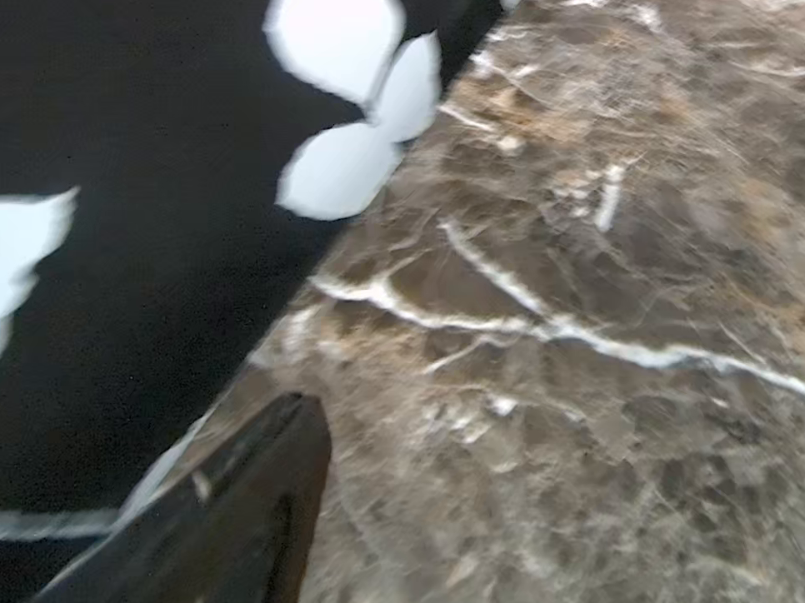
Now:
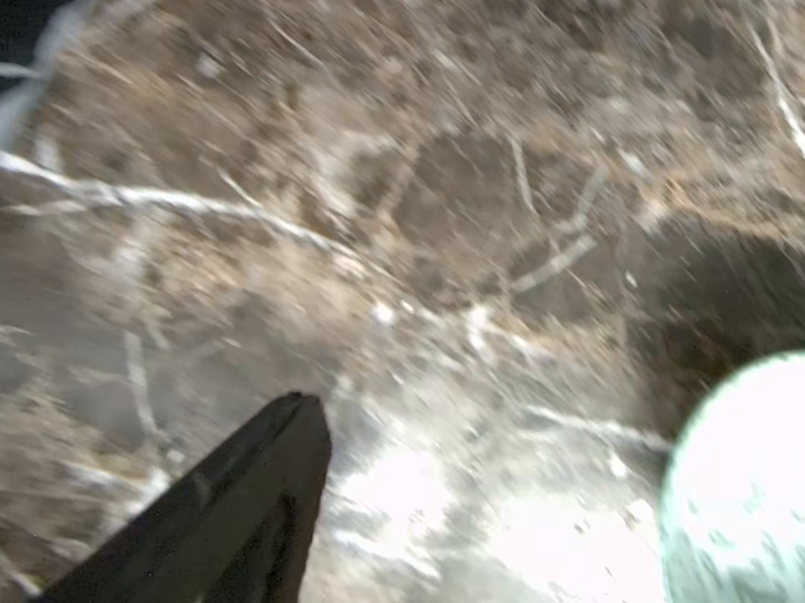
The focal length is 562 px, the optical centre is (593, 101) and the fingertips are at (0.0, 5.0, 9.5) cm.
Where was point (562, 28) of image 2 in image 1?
[687, 519]
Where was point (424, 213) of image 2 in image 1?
out of view
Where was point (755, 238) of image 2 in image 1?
out of view
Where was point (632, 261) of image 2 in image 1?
out of view
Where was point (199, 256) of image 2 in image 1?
out of view
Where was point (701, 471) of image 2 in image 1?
out of view
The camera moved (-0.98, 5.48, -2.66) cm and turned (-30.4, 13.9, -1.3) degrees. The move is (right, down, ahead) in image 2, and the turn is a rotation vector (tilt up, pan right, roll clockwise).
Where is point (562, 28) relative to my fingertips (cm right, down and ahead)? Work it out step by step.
Same point in image 1: (687, 519)
Lens distortion: small, but non-square pixels can throw off triangulation
Depth: about 28.5 cm
Right of the camera: about -1.6 cm
Down from the camera: about -3.5 cm
Offset = (right, down, depth) - fingertips = (-1.6, -3.5, 28.5) - (0.0, 5.0, 9.5) = (-1.6, -8.5, 19.0) cm
If I closed now, would that point be between the fingertips? no
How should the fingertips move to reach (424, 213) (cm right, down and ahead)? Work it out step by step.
Same point in image 1: out of view, so can't triangulate
Depth: about 26.4 cm
Right of the camera: about -7.9 cm
Down from the camera: about 4.9 cm
Offset = (right, down, depth) - fingertips = (-7.9, 4.9, 26.4) - (0.0, 5.0, 9.5) = (-7.9, -0.1, 16.9) cm
If I closed now, would that point be between the fingertips? no
